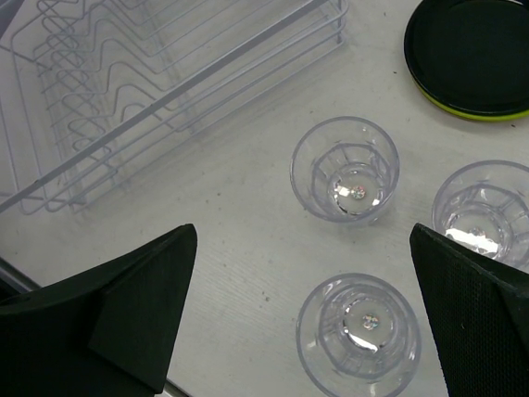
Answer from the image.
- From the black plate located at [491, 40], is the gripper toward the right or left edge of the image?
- left
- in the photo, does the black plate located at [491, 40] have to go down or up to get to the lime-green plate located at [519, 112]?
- down
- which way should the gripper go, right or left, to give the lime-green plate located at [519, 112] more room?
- left
